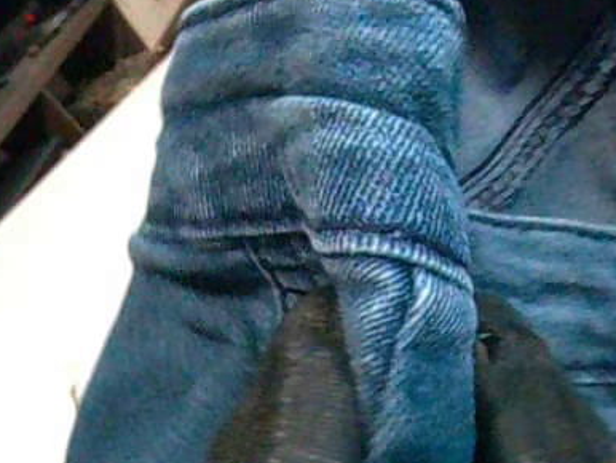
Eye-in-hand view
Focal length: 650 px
Depth reading at the spot at (225,67)?
Approximately 9.6 cm

Need to know the nearer one: the spot at (205,117) or the spot at (469,427).
The spot at (469,427)

whats closer to the camera the spot at (371,273) or the spot at (495,254)
The spot at (371,273)

Quick sanity check: the spot at (350,163) more than 10 cm out from the camera?
No

